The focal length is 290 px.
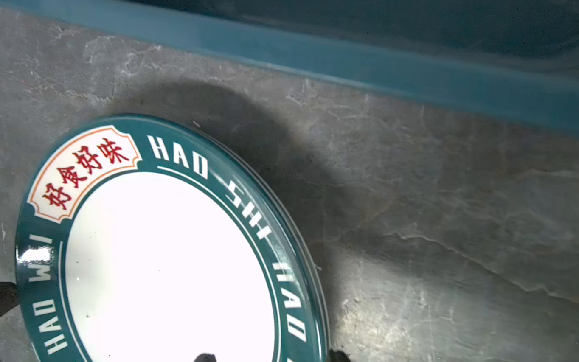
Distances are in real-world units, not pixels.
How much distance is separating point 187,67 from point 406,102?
0.11 m

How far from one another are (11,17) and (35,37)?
1.05 inches

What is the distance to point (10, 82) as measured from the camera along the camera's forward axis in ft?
0.65

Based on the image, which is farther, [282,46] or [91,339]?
[91,339]

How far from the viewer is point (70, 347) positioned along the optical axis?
17.7 centimetres

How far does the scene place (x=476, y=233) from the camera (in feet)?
0.40

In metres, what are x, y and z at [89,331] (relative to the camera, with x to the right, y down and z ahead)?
(-0.137, 0.097, 0.179)

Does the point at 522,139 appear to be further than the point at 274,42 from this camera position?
Yes

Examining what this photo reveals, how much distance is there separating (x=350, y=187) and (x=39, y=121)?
0.22 m

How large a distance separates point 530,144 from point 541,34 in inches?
1.41

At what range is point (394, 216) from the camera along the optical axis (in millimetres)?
131

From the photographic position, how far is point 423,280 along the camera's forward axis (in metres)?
0.13

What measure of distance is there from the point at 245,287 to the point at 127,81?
0.436 feet

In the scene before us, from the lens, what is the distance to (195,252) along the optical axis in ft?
0.49

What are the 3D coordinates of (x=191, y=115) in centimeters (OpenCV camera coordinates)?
(-5.5, -3.4, 15.8)

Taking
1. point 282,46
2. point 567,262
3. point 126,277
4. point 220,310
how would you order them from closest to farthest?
point 282,46 → point 567,262 → point 220,310 → point 126,277

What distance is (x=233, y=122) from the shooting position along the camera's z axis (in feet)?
0.49

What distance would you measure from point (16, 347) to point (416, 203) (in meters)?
0.34

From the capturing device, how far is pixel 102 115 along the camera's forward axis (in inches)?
6.93

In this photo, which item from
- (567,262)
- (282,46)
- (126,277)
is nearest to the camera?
(282,46)

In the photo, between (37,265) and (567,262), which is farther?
(37,265)

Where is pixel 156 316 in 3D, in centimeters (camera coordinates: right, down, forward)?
(-8.2, 7.9, 16.5)

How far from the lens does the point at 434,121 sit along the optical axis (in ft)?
0.41
